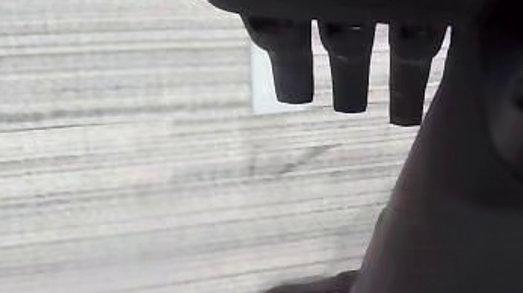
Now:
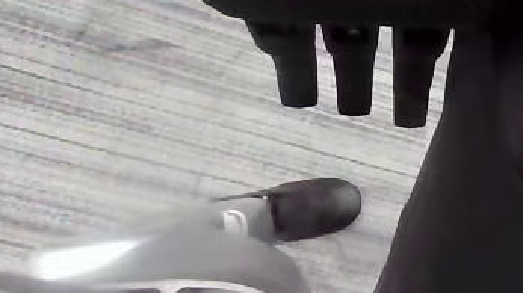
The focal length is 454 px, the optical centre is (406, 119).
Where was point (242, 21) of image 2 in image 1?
moved
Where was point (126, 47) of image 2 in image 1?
moved
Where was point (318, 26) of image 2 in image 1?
on the gripper
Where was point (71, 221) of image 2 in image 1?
out of view
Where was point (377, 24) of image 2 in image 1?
on the gripper
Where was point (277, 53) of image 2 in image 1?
on the gripper
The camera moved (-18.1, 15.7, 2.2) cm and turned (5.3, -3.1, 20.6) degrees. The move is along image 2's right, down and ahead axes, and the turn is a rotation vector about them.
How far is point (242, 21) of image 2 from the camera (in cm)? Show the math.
Match in image 1: it moved, so can't triangulate
Estimated depth ≈ 5.3 cm
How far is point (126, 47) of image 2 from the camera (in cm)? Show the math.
Match in image 1: it moved, so can't triangulate
Estimated depth ≈ 5.3 cm
